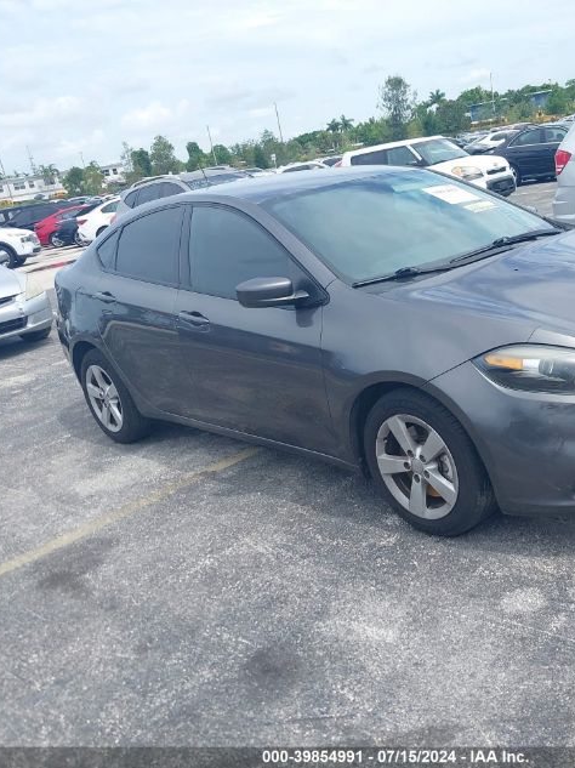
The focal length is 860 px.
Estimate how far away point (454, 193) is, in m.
4.91
